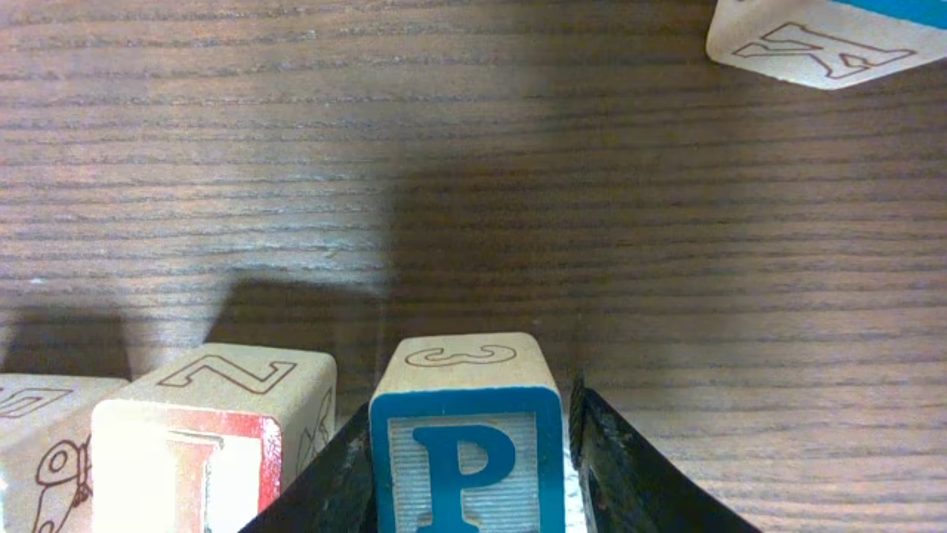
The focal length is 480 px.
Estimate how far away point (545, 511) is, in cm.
7.6
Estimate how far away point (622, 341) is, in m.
0.102
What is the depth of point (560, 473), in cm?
7.6
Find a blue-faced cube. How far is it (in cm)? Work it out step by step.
Location: (465, 400)
Opposite edges: (372, 437), (562, 432)
Size in the image = sqrt((562 - 372)^2 + (437 - 432)^2) = 190 px
Actual size: about 2.9 cm
Distance from the camera = focal length * actual size / size in the image = 480 * 2.9 / 190 = 7.3 cm
